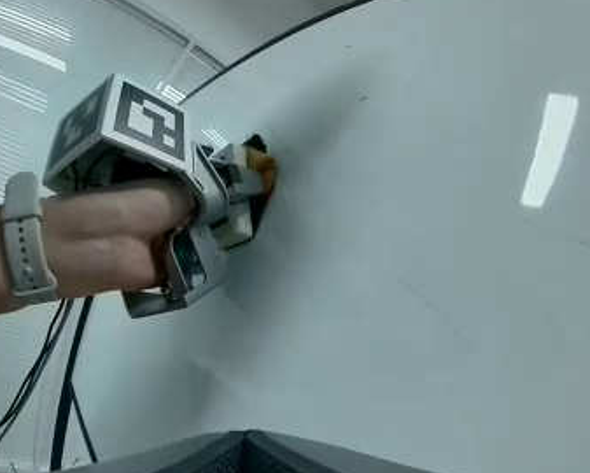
The estimated depth of the spot at (x=401, y=370) from the camera is 15 cm.
The distance between the lens and the spot at (x=142, y=293) is 18 cm.
Between the spot at (x=77, y=410) and the spot at (x=487, y=314), the one closer to the camera is the spot at (x=487, y=314).
